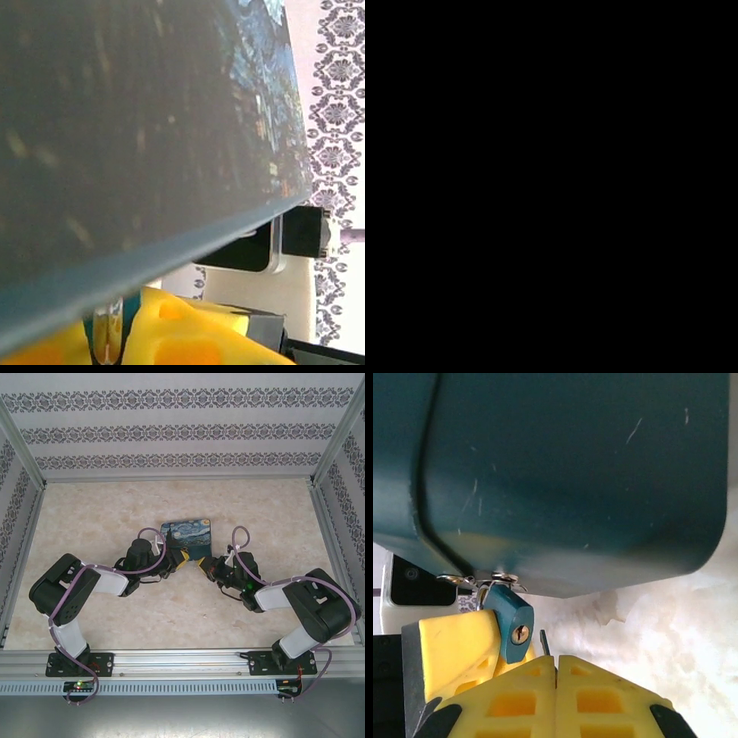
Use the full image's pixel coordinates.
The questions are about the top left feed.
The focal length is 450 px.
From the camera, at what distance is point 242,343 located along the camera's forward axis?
7.5cm

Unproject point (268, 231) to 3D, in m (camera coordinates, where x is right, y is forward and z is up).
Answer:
(0.037, 0.208, -0.021)

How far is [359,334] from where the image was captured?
666mm

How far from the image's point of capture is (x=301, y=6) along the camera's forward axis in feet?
2.119

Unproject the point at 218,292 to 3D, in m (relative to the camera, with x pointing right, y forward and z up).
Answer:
(0.016, 0.219, -0.051)

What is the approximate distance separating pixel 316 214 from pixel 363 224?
482 millimetres

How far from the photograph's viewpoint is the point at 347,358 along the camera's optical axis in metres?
0.187

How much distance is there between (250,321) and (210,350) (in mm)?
74

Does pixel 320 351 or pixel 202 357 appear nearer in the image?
pixel 202 357

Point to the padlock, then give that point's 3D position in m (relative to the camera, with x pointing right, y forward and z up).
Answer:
(114, 329), at (-0.012, 0.078, -0.025)

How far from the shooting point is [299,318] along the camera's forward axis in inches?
8.15

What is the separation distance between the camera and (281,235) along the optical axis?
0.212 meters

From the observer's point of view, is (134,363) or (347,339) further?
(347,339)

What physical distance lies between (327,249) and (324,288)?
0.483m

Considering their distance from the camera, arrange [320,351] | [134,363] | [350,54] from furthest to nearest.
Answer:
[350,54], [320,351], [134,363]

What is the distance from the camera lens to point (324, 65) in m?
0.647

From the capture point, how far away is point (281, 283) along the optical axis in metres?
0.213

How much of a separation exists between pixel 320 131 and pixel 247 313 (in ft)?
1.772
